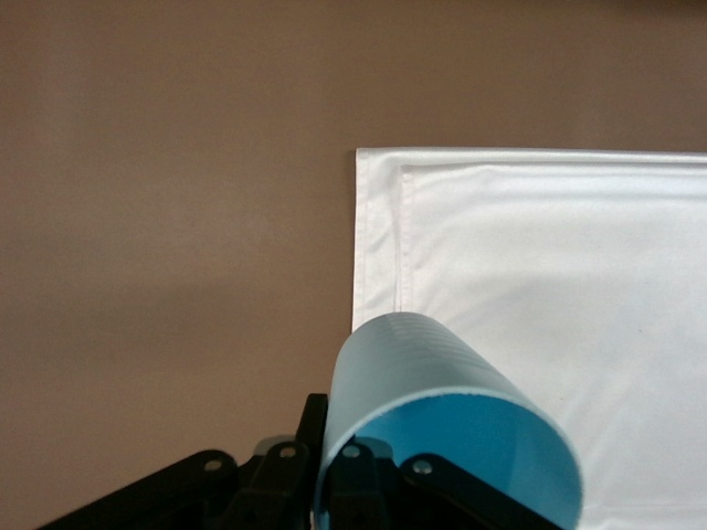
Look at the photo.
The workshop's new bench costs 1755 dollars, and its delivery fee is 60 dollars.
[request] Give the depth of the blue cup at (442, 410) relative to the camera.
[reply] around 18.0 centimetres
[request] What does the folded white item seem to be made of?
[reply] Fabric
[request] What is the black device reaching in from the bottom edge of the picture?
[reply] Gripper
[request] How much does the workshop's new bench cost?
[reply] 1755 dollars
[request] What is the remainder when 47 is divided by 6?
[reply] 5
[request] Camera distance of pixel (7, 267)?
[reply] around 41.6 centimetres
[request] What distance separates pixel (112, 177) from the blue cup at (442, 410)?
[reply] around 38.4 centimetres
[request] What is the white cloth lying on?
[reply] The white cloth is lying on a brown surface.
